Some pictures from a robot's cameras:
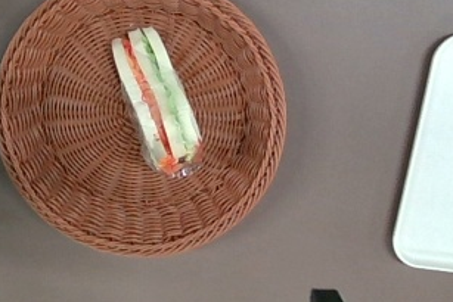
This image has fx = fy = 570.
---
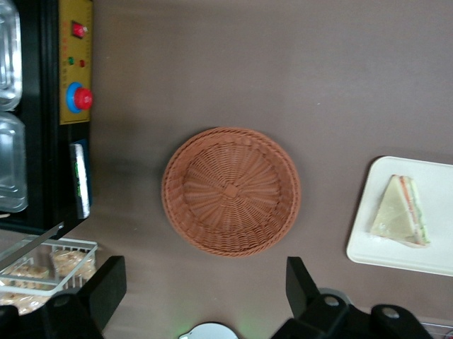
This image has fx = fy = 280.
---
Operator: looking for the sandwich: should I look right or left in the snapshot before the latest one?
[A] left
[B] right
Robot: A
